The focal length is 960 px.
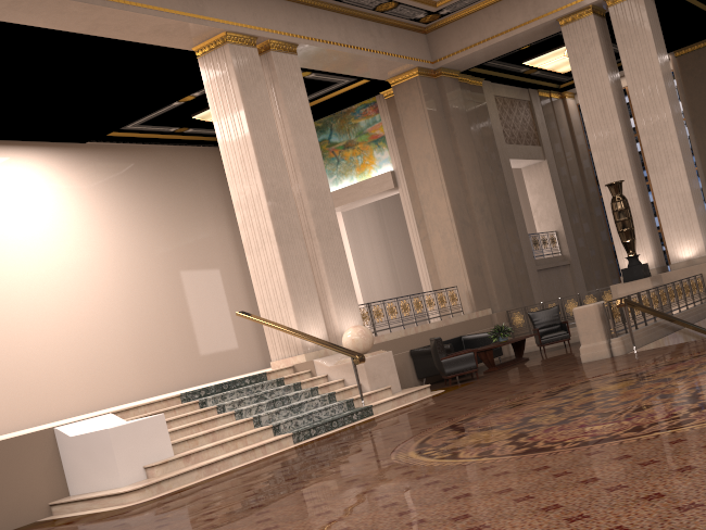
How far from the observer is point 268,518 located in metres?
6.89

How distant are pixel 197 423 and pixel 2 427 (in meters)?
6.53

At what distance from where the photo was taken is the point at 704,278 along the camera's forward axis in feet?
57.3

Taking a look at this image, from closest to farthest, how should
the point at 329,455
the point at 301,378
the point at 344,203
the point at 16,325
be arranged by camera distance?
the point at 329,455, the point at 301,378, the point at 16,325, the point at 344,203

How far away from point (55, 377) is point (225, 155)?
5.75 meters

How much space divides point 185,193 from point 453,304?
6678 mm

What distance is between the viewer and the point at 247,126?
51.0ft

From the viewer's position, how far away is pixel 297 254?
15701mm

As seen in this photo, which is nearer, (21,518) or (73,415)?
(21,518)

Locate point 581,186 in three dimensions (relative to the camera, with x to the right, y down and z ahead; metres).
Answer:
(6.24, -2.15, 25.92)

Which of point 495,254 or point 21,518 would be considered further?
point 495,254

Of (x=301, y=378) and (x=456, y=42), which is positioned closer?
(x=301, y=378)

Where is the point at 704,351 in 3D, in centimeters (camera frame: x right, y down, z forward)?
(415, 101, 1100)

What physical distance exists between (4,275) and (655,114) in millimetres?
12487

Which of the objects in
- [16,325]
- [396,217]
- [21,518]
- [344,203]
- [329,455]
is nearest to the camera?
[329,455]

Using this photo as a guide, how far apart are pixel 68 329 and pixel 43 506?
27.2ft

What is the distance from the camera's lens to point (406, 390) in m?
15.0

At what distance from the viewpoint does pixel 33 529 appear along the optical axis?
10017mm

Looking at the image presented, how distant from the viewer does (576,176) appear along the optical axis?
25768mm

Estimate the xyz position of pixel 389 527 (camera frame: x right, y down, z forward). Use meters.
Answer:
(0.21, 1.52, 5.48)

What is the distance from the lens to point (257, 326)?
75.2ft

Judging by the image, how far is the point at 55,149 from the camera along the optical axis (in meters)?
19.6

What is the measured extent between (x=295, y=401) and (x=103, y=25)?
605cm
